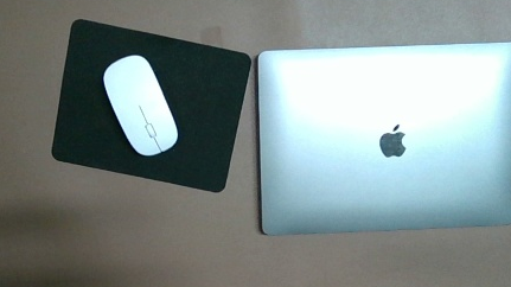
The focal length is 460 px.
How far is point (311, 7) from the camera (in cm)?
51.2
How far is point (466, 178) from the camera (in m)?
0.536
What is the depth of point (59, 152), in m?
0.533
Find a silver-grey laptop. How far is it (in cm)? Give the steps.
Location: (389, 138)
Opposite edges: (390, 47), (396, 227)
Size in pixels = sqrt((396 - 390)^2 + (227 - 47)^2) = 180 px
Real size ≈ 20.7 cm
Depth = focal length * real size / size in pixels = 460 * 20.7 / 180 = 52.9 cm
